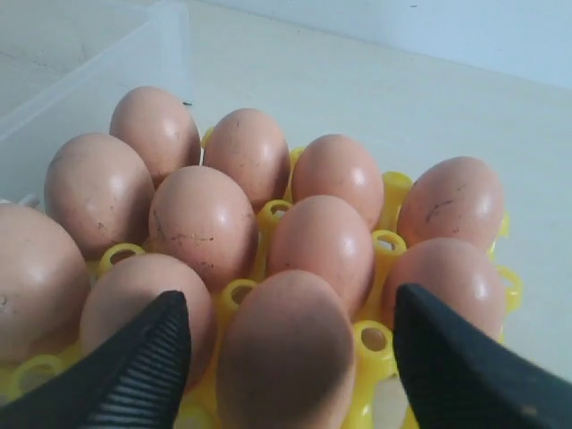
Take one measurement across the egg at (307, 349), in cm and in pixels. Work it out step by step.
Actual span ≈ 3.7 cm
Edge pixels: (222, 349), (354, 349)
Span in pixels = 354 - 222 = 132 px
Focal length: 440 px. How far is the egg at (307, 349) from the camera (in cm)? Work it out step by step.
Distance from the camera = focal length × actual span / span in pixels = 440 × 3.7 / 132 = 12.3 cm
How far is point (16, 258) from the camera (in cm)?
13.7
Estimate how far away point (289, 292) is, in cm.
12.8
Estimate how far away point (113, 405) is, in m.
0.072
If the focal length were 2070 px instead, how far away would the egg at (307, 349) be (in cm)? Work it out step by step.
Distance from the camera = focal length × actual span / span in pixels = 2070 × 3.7 / 132 = 58.0 cm
